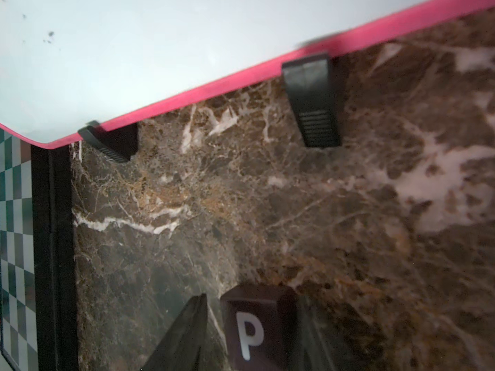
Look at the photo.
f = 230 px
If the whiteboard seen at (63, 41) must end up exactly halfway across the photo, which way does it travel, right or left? Right.
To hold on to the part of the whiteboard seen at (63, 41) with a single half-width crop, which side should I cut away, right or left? Right.
